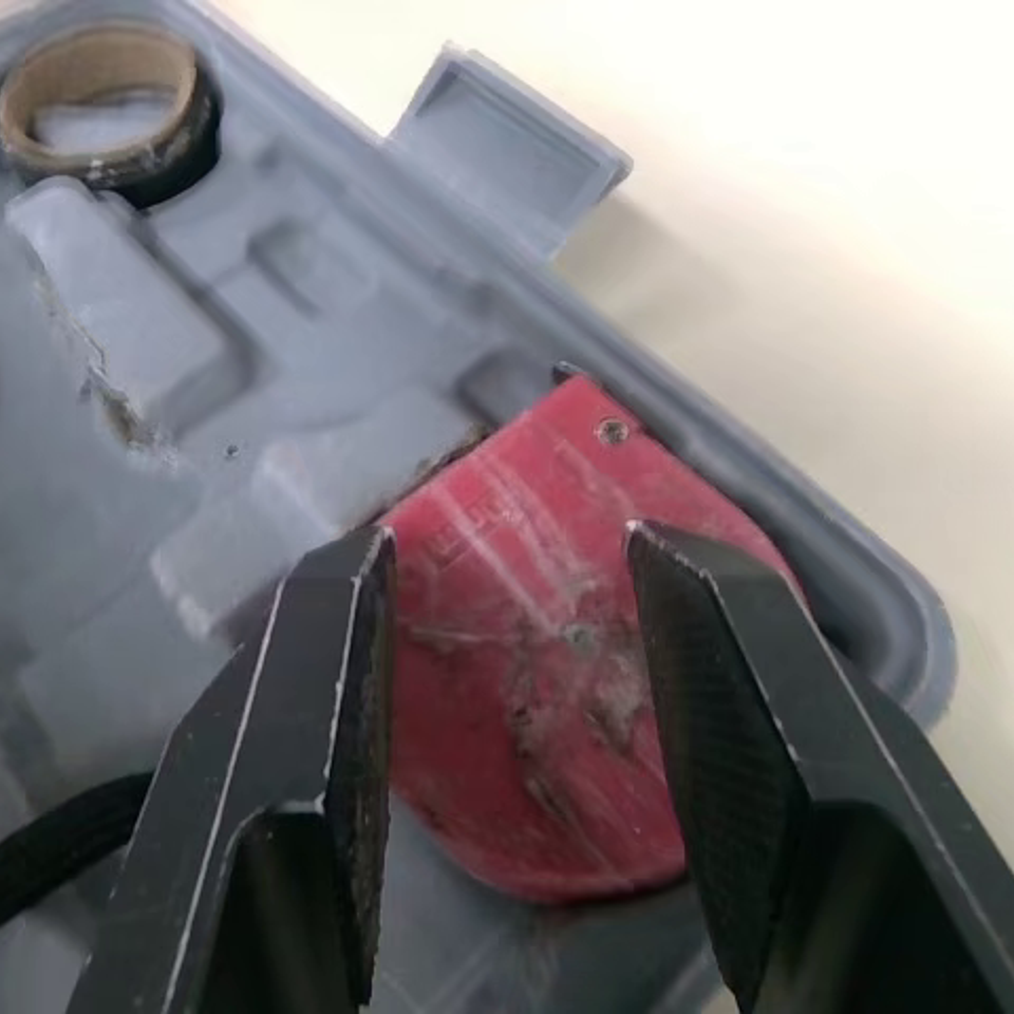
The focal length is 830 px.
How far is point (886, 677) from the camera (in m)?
0.100
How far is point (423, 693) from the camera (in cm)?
9.9
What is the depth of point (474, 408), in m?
0.123
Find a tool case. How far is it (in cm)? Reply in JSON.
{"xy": [5, 575], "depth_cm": 11.9}
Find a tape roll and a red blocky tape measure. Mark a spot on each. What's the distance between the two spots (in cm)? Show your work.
Tape roll: pixel (115, 58), depth ≈ 16.0 cm
Red blocky tape measure: pixel (527, 750), depth ≈ 9.5 cm
Offset in the image plane ≈ 13.7 cm
Depth offset = 16.0 − 9.5 = 6.5 cm
Straight-line distance = √(offset in the image plane² + depth offset²) = √(13.7² + 6.5²) = 15.2 cm
